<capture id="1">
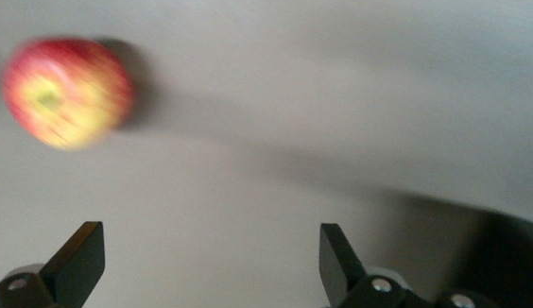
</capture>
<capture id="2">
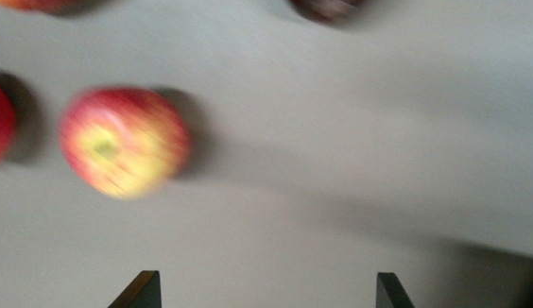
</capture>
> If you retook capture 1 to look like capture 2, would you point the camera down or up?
up
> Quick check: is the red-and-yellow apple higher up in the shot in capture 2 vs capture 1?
no
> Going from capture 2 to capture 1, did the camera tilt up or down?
down
